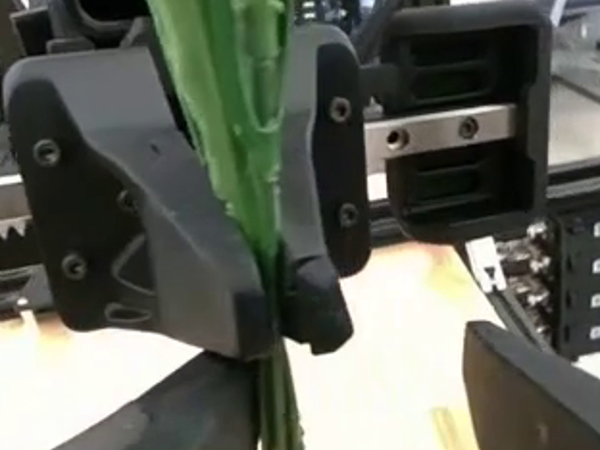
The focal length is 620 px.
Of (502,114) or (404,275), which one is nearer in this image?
(502,114)

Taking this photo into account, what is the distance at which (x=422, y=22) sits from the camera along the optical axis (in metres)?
0.154

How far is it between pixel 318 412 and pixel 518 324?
0.170 m

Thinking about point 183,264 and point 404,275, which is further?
point 404,275

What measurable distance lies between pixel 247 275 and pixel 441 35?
4.24 inches

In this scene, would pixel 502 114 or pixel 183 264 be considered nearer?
pixel 183 264

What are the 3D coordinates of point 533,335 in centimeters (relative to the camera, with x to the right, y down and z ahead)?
(17.2, 8.2, 45.2)

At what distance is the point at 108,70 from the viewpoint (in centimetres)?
12.6

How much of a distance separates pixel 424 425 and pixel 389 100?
0.288m

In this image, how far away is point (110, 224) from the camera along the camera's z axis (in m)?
0.134

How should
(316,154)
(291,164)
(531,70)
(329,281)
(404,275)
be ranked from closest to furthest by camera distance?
(329,281) → (291,164) → (316,154) → (531,70) → (404,275)

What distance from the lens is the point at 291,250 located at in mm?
85

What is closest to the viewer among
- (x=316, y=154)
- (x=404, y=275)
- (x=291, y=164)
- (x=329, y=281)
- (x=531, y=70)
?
(x=329, y=281)

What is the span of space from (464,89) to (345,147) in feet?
0.155

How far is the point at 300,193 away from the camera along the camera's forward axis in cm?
9.9

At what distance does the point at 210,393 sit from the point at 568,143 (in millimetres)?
3069

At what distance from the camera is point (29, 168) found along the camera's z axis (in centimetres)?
12.6

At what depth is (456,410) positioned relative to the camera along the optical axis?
0.402 metres

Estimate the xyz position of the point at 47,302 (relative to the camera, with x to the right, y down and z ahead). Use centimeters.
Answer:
(-24.5, 7.6, 60.5)

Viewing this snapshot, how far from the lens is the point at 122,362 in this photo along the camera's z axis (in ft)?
1.727

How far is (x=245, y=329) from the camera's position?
0.267ft

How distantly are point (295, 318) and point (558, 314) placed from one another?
2.091 feet

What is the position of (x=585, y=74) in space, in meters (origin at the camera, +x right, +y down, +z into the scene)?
(1.571, -0.829, 3.401)
